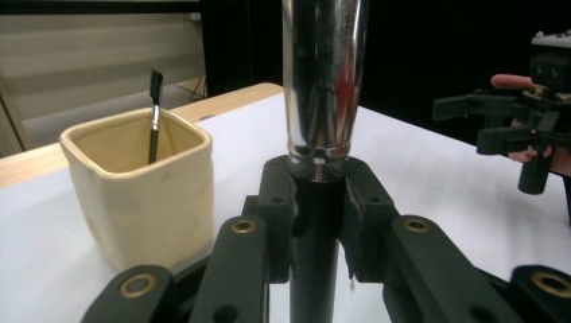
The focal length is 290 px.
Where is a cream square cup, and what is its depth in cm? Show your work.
Pixel: (146, 202)
Edge pixels: (81, 207), (212, 174)
Span in pixels = √((212 − 81)² + (207 − 174)²) = 135 px
Physical span ≈ 9.3 cm
Depth = focal length × physical span / span in pixels = 290 × 9.3 / 135 = 20.0 cm
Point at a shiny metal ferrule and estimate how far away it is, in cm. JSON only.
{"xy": [330, 117], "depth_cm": 7.3}
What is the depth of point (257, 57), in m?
1.460
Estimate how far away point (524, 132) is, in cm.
24.2
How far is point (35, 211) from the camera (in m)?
0.274
